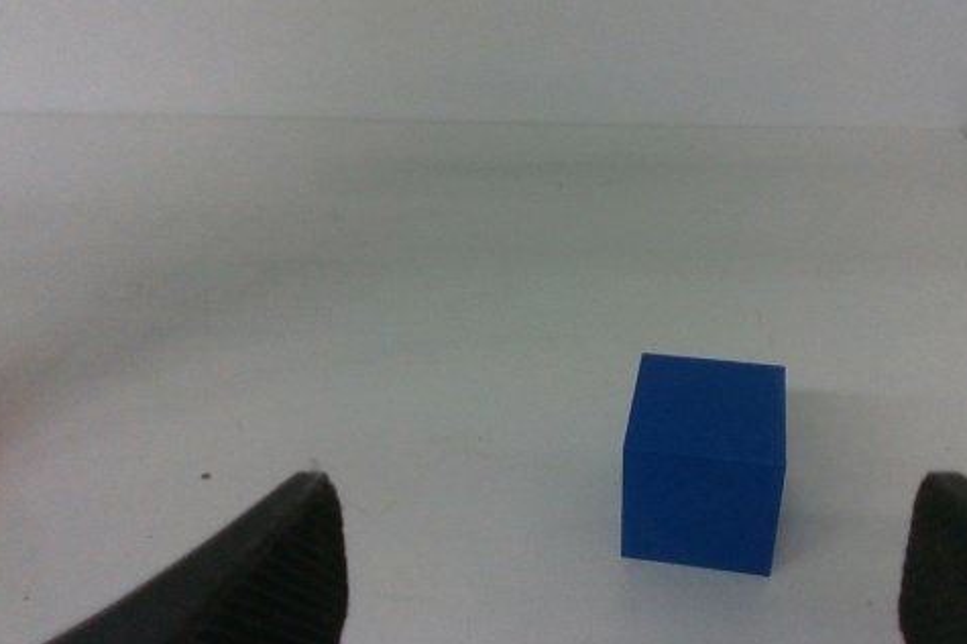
Input: How should I move, left or right, to get my gripper in line with the blue cube @ 701,463?
Output: Right.
Input: How much further along its pointing direction must the tool tip go to reach the level of the blue cube @ 701,463? A rough figure will do.
Output: 6 inches.
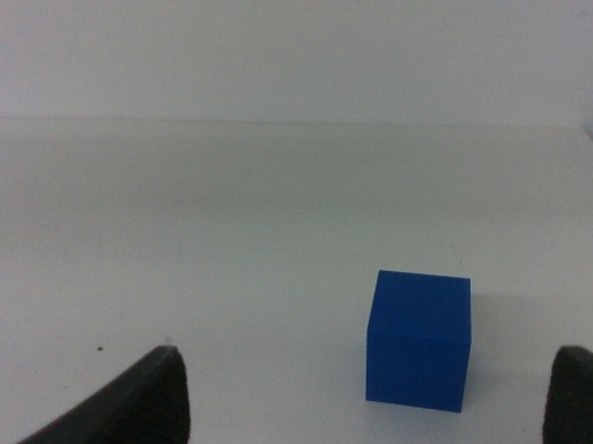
Input: How should I move, left or right, to get my gripper in line with the blue cube @ 417,340?
Output: Right.
Input: How much further along its pointing direction must the tool tip go to reach the level of the blue cube @ 417,340? A rough figure will do.
Output: 6 inches.
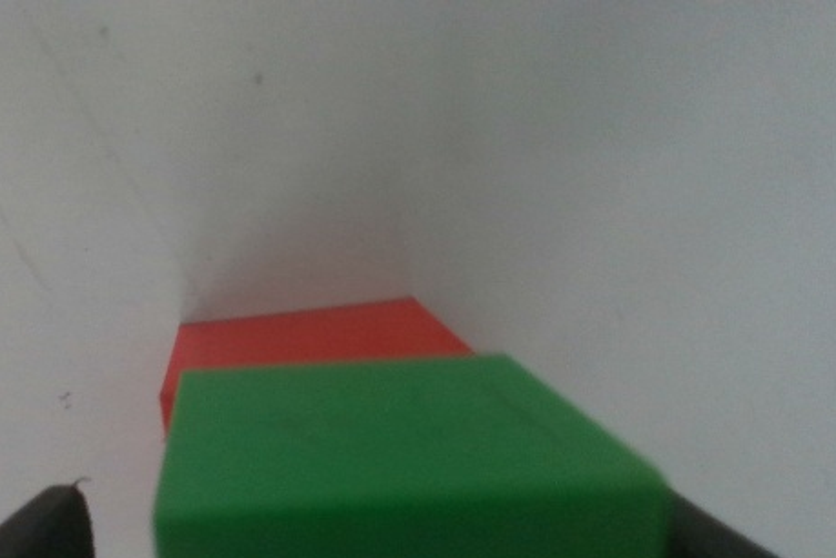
Input: How much further along its pointing direction must the tool tip go to reach the level of the red cube @ 308,347? A rough figure will do.
Output: 2 inches.
